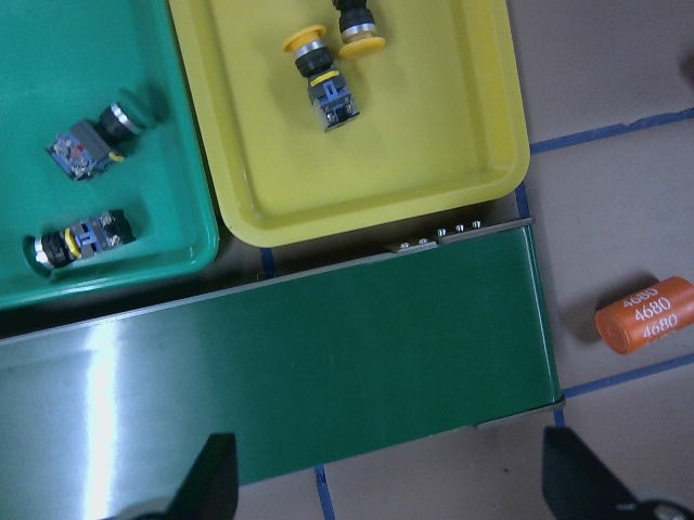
* **the spot at column 463, row 191 camera range:** 16.8 inches.
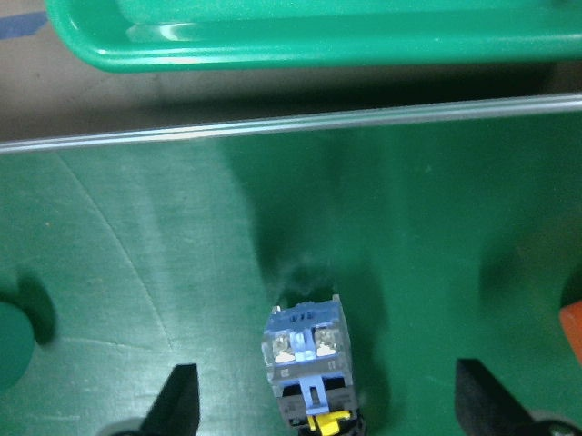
* **the spot at column 296, row 401 camera range:** 6.8 inches.
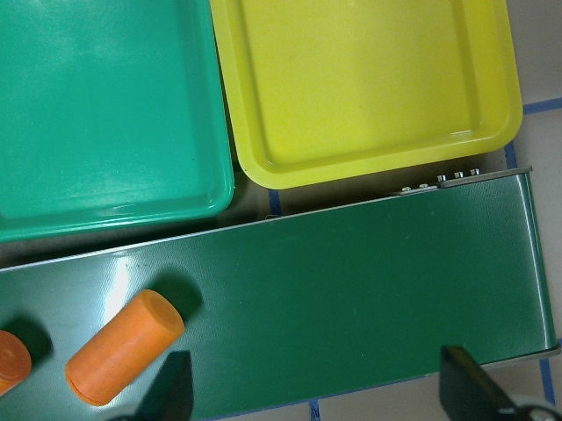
* **the spot at column 84, row 331 camera range:** 13.2 inches.
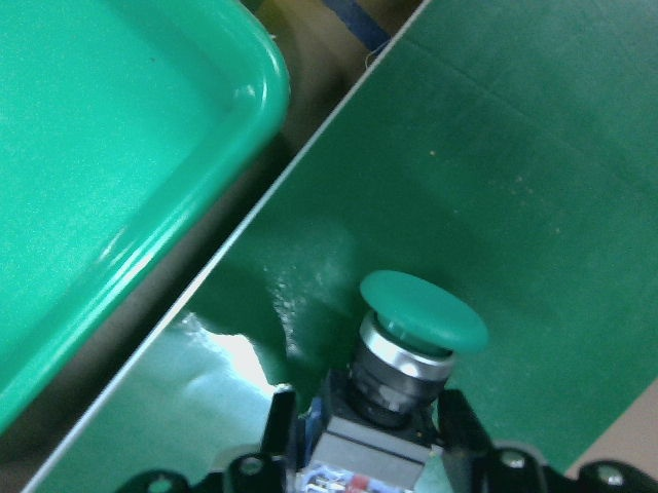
* **the spot at column 306, row 359 camera range:** 6.9 inches.
